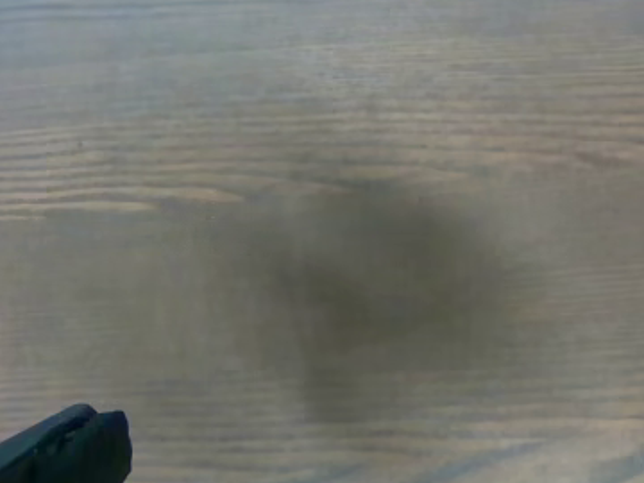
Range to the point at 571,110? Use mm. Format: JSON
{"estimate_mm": 420}

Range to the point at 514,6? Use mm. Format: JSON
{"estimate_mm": 473}

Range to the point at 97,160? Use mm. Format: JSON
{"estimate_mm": 446}

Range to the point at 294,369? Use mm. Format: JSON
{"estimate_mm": 359}

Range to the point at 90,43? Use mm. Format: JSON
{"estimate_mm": 500}

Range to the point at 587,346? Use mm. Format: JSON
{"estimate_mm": 342}

